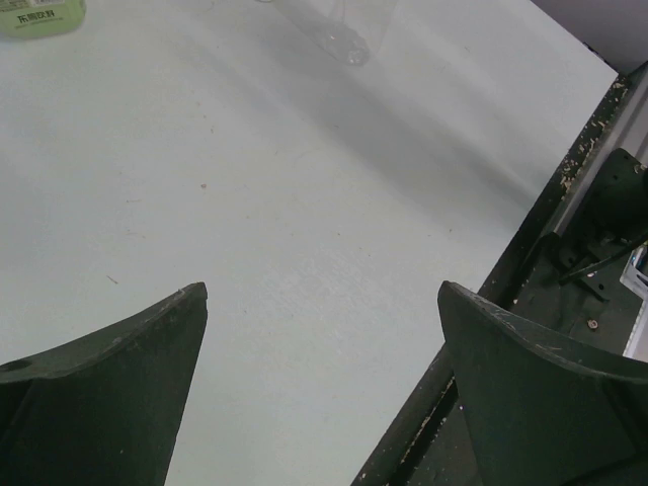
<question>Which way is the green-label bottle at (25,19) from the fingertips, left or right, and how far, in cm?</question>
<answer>25.2 cm left</answer>
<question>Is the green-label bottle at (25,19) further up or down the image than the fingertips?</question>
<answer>up</answer>
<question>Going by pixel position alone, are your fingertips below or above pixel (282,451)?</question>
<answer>above</answer>
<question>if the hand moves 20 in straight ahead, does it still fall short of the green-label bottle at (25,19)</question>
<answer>no</answer>
